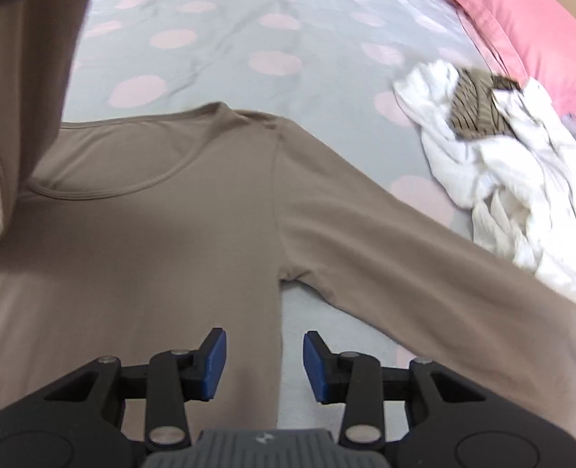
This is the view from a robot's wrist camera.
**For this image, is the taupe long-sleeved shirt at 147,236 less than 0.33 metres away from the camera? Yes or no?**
Yes.

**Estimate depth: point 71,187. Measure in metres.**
Roughly 0.273 metres.

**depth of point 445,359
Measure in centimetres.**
Roughly 22.7 centimetres.

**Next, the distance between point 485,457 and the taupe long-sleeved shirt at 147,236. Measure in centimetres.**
Roughly 26.4 centimetres.

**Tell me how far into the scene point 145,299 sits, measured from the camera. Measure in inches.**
Roughly 9.0 inches.

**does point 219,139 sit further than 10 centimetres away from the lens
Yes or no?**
Yes.

